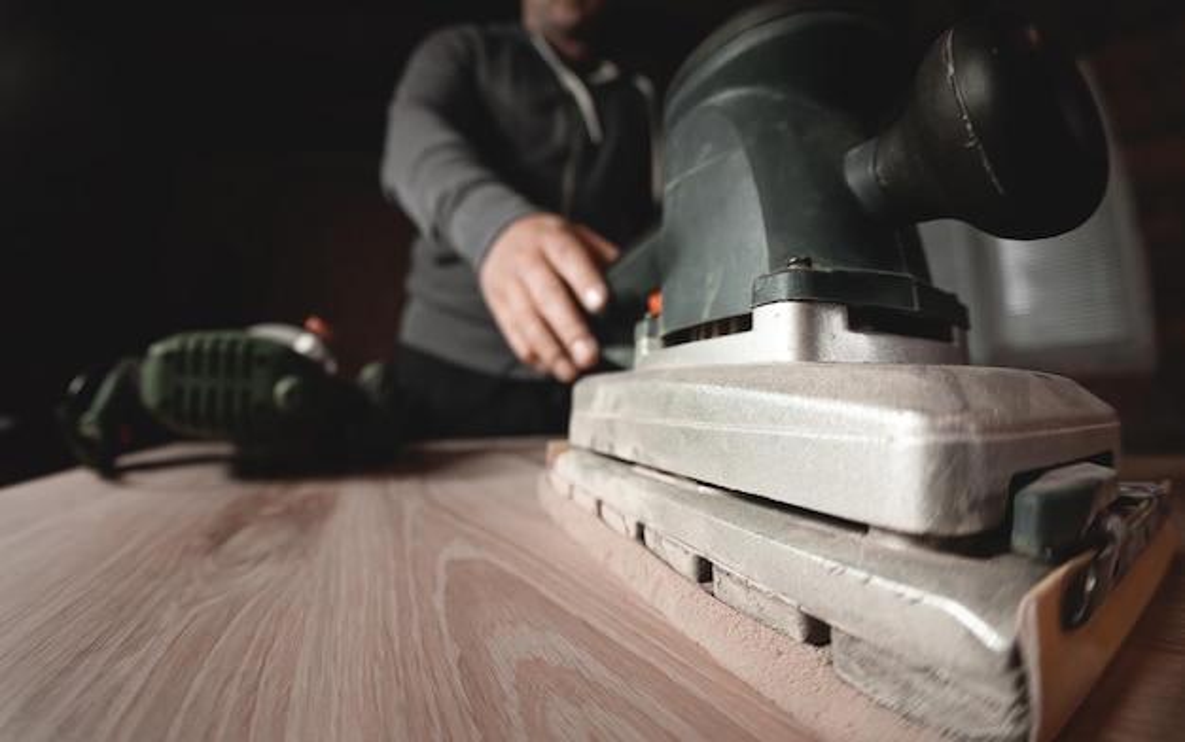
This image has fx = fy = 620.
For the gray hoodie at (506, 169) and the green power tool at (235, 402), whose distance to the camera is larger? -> the gray hoodie
